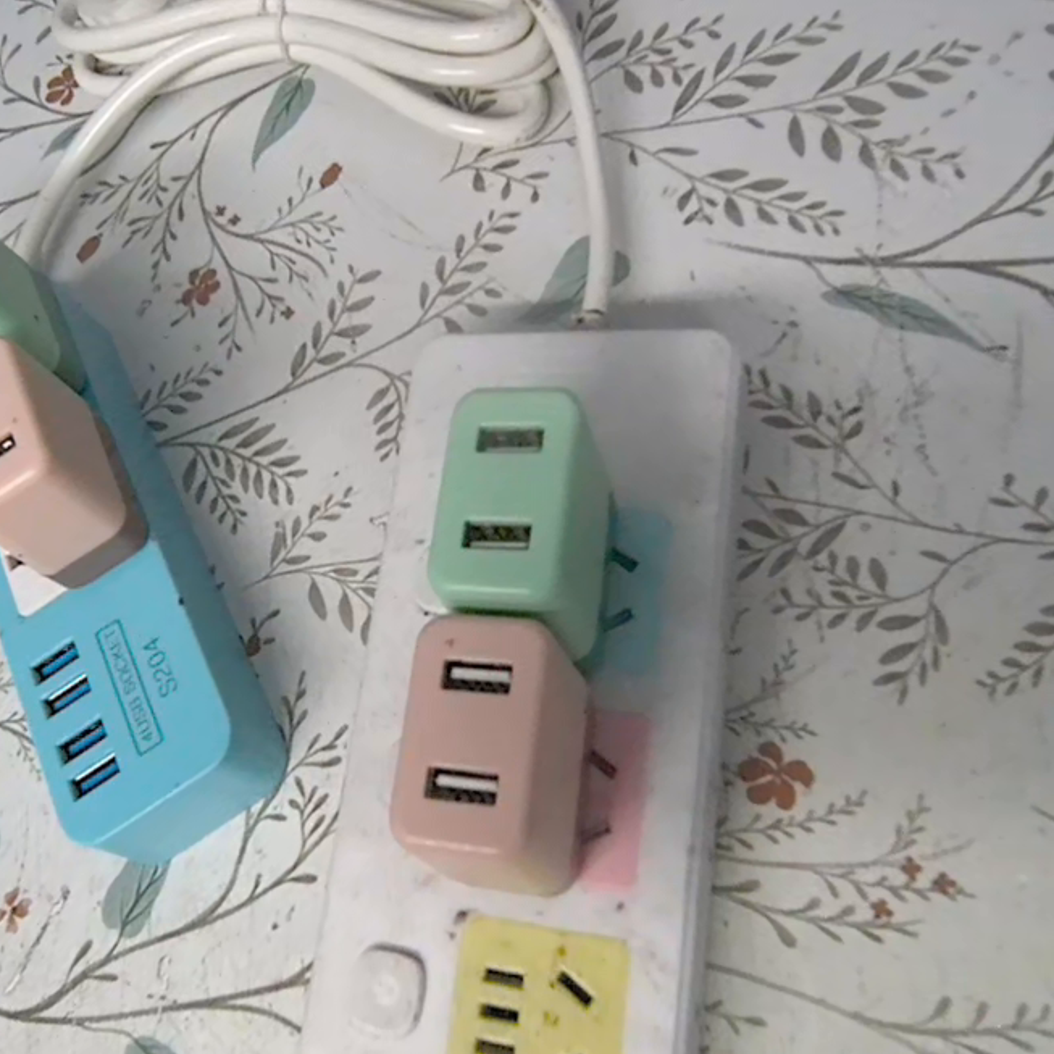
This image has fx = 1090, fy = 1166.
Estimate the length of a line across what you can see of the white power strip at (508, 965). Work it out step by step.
True size: about 7.7 cm
Opposite edges: (322, 936), (698, 995)
Apparent size = sqrt((698 - 322)^2 + (995 - 936)^2) = 381 px
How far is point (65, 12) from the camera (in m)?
0.360
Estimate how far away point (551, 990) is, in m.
0.213
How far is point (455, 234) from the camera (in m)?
0.311
